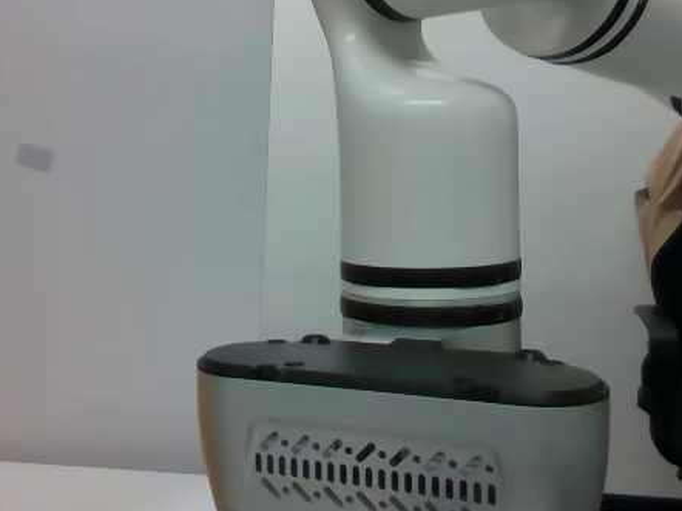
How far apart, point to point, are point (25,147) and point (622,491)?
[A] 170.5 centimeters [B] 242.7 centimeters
[B] 242.7 centimeters
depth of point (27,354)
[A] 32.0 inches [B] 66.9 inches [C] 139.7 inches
[A] 32.0 inches
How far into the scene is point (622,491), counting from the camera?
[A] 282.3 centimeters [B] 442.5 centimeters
[A] 282.3 centimeters
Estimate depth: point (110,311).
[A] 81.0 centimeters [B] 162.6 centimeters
[A] 81.0 centimeters
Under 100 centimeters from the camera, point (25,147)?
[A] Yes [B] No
[A] Yes
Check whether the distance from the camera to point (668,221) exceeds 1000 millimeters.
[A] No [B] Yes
[B] Yes
